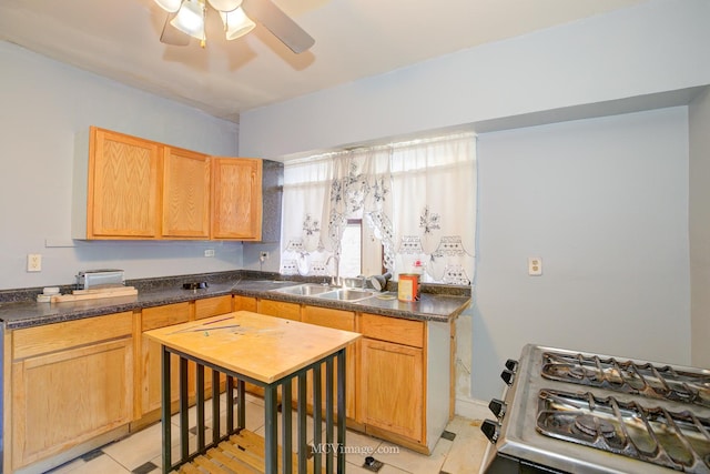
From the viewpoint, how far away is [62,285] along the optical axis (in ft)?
7.74

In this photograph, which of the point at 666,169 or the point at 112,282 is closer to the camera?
the point at 666,169

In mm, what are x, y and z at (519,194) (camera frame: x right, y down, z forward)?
(1165, -298, 2236)

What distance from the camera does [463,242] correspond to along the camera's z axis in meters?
2.38

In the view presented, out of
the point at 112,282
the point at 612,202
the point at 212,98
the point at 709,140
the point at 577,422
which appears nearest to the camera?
the point at 577,422

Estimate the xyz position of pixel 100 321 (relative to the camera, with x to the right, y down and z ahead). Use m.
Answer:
(-1.63, 0.54, 2.02)

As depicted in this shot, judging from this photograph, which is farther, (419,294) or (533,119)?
(419,294)

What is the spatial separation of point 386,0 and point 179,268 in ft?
9.33

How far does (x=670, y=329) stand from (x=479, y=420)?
132 centimetres

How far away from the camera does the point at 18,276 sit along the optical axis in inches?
86.0

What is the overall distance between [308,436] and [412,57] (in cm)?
279

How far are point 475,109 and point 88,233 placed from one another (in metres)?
2.88

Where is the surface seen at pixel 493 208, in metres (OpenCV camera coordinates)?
(1.02, -0.21, 2.32)

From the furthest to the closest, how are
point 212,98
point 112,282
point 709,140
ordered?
point 212,98 → point 112,282 → point 709,140

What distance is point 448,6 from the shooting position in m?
1.79

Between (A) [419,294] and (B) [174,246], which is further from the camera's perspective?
(B) [174,246]

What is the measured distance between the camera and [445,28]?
1.97 meters

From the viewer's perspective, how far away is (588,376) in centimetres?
106

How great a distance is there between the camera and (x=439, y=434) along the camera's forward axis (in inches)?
84.3

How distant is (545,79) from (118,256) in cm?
345

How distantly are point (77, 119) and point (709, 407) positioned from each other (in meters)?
3.77

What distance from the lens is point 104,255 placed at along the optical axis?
2.60 metres

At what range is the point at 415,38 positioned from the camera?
2070 mm
